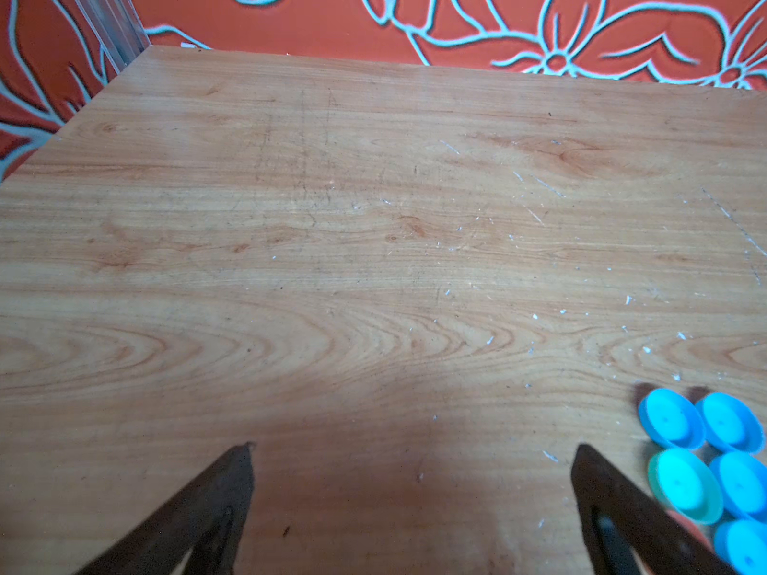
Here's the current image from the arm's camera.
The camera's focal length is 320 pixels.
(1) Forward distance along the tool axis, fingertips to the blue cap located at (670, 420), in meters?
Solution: 0.049
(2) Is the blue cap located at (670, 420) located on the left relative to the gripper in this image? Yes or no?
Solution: No
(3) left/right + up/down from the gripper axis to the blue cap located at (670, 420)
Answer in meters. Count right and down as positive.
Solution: (0.128, 0.040)
